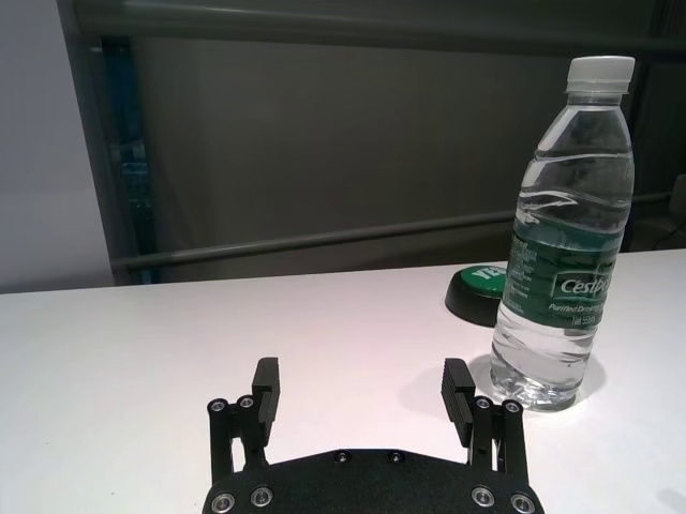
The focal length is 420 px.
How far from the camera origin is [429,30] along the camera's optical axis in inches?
28.11

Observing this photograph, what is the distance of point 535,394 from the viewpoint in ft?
0.962

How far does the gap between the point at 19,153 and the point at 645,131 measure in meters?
1.301

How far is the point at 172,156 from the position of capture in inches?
32.08

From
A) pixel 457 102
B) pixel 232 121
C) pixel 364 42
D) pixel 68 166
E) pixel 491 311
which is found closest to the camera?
pixel 491 311

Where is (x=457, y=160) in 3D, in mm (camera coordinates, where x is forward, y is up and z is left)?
(1002, 230, -281)

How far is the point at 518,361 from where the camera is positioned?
295 mm

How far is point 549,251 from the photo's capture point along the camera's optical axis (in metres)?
0.261

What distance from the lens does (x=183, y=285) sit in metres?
0.488

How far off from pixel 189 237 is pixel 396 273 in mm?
530

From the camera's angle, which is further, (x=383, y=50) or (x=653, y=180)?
(x=653, y=180)

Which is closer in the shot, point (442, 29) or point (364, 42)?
point (364, 42)

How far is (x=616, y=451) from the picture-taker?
0.853ft

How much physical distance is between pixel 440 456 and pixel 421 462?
17.2cm

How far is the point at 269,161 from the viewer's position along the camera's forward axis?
87.2cm

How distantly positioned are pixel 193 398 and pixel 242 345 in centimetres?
7.4

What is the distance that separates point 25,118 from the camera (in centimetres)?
42.0

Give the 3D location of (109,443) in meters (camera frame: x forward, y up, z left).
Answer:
(0.265, -0.120, 0.146)

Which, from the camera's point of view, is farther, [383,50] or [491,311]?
[383,50]

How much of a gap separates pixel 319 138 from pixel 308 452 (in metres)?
0.730

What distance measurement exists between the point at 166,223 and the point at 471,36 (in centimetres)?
68.7

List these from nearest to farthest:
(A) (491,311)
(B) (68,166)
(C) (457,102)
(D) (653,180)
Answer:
(A) (491,311) → (B) (68,166) → (C) (457,102) → (D) (653,180)

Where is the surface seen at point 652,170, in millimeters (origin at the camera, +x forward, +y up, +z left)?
(1116, 230, -839)
